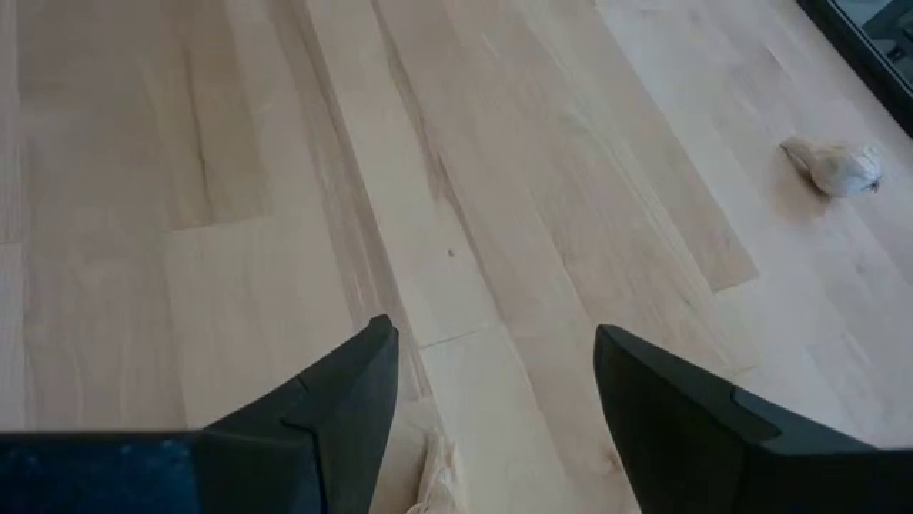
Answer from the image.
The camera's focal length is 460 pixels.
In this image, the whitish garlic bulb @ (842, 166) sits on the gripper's right.
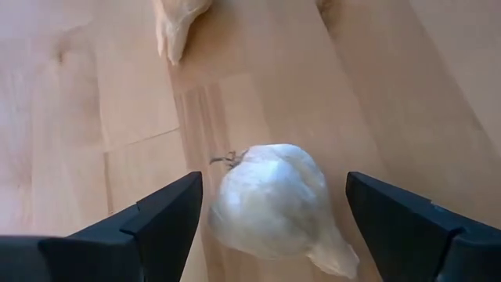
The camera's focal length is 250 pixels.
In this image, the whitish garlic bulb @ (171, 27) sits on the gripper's left.
